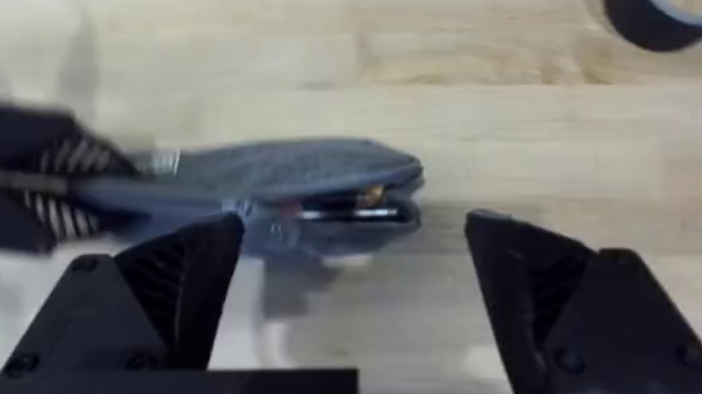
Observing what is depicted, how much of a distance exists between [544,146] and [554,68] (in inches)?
2.58

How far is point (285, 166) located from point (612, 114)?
0.874 feet

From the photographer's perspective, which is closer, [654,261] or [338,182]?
[338,182]

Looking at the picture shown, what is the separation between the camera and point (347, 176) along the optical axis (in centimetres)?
30.6

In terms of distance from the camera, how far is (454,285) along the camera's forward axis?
1.240 feet

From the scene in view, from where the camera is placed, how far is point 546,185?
38.6 cm

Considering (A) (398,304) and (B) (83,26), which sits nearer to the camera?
(A) (398,304)

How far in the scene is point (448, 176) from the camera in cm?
38.7

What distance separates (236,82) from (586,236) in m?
0.300

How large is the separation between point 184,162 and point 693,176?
0.386 meters

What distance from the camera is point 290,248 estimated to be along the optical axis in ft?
1.054

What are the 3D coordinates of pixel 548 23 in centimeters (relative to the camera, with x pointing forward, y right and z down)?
(40.2, 16.1, -14.2)

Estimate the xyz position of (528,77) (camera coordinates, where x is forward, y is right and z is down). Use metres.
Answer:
(0.396, 0.143, -0.096)

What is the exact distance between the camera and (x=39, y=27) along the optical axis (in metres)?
0.402

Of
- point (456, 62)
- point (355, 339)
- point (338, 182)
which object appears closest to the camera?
point (338, 182)

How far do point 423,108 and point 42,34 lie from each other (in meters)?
0.316

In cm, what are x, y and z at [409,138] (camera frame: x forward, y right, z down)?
(39.1, 4.6, -4.7)

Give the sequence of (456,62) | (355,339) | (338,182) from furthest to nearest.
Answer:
(456,62), (355,339), (338,182)

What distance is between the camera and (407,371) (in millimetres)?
371

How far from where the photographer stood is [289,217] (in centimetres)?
30.6

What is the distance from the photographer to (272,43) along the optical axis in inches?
15.74

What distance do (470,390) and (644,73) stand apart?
287 millimetres
